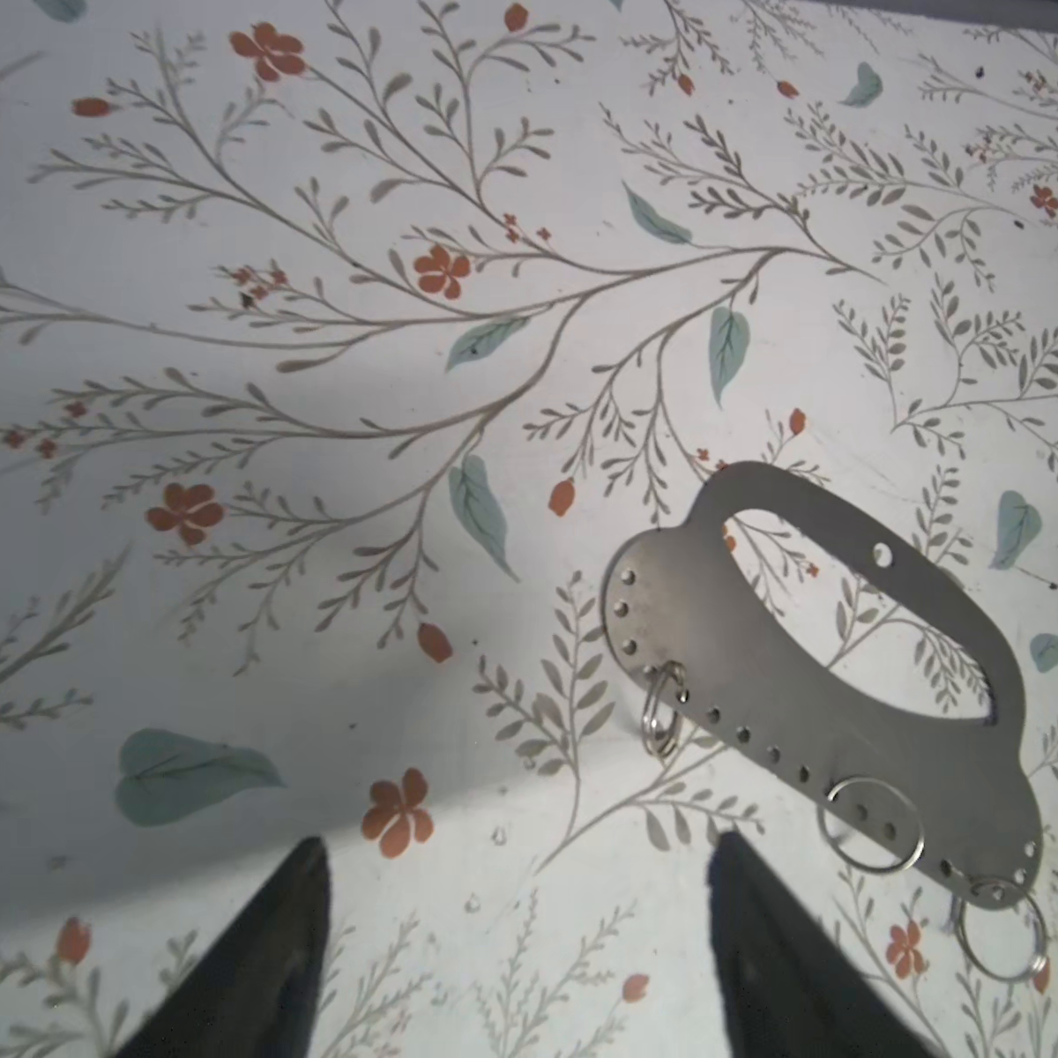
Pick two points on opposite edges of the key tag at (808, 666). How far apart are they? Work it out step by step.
Real size ≈ 15.1 cm
Edge pixels: (625, 545), (1040, 820)
Size in the image = √((1040 − 625)² + (820 − 545)²) = 498 px
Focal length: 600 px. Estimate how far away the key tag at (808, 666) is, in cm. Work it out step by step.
Distance from the camera = focal length × real size / size in the image = 600 × 15.1 / 498 = 18.2 cm
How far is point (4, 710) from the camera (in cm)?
12.1
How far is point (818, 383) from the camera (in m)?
0.195
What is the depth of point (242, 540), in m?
0.140
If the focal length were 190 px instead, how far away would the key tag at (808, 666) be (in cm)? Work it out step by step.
Distance from the camera = focal length × real size / size in the image = 190 × 15.1 / 498 = 5.8 cm
